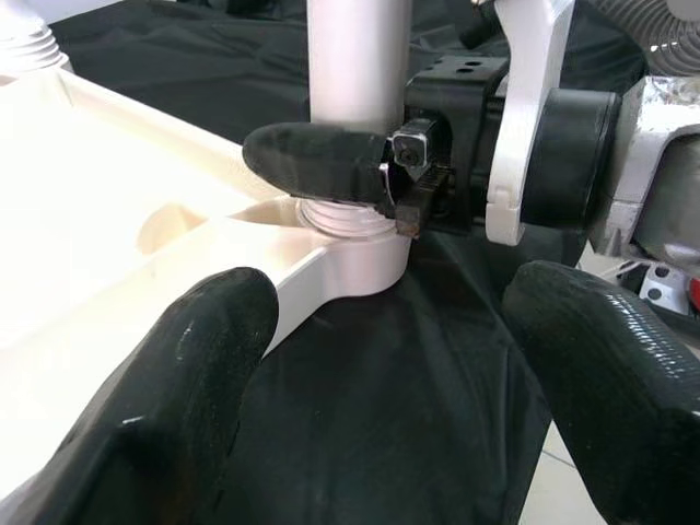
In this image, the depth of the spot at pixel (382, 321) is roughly 20.0 centimeters.
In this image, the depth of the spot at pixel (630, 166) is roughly 11.9 centimeters.
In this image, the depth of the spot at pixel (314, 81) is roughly 16.8 centimeters.
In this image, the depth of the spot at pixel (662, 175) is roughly 11.9 centimeters.
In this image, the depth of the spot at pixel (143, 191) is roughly 24.7 centimeters.
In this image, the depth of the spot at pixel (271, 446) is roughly 16.0 centimeters.
